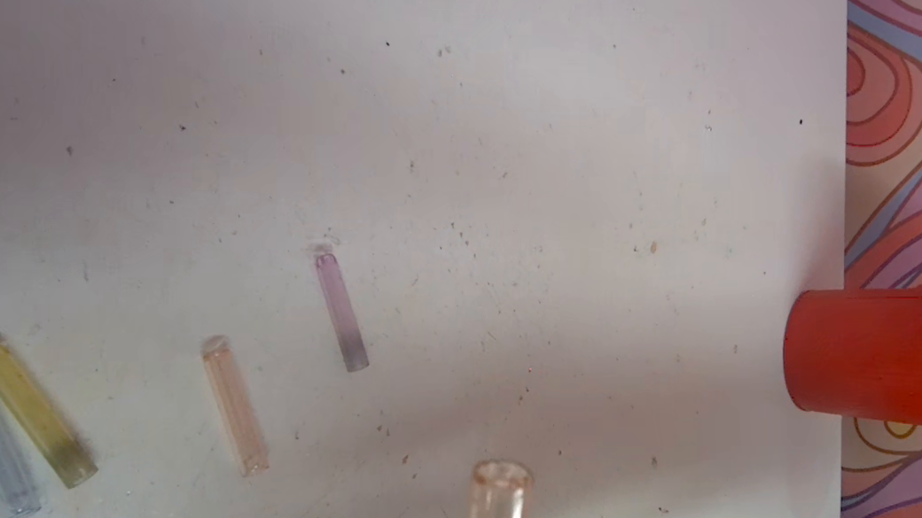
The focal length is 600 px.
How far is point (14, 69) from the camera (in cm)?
18.5
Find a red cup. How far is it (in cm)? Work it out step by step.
Pixel: (920, 356)
Edge pixels: (909, 289), (909, 423)
Size in pixels = 423 - 289 = 134 px
Real size ≈ 9.8 cm
Depth = focal length × real size / size in pixels = 600 × 9.8 / 134 = 43.9 cm
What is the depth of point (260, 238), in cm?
23.4
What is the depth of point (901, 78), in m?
0.601
